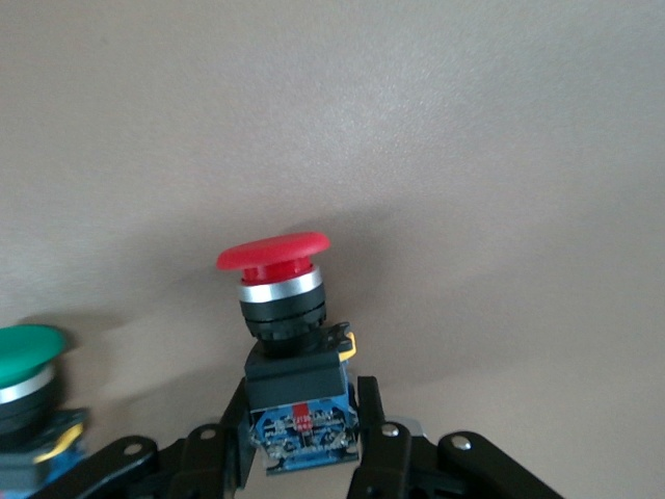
I need to know if point 76,166 is closer than 29 cm to the camera. True or false?
=> true
What depth does the camera see the red button at 282,313 at? I need it in centimeters.
=> 13.3 cm
Estimate how far the red button at 282,313 lies from point 248,135 in the physical scene. I need it in centimeters.
=> 7.4 cm
depth from camera for point 606,140
I need it in centimeters.
=> 16.5 cm
i need the depth for point 631,298
I need it in centimeters.
=> 17.6 cm
distance camera point 173,133
I need it in centimeters.
=> 15.9 cm
Estimate how far from the lens point 26,94 is. I need it in centimeters.
=> 15.4 cm
Depth estimate for point 248,135, please. I need it in centimeters.
=> 16.0 cm
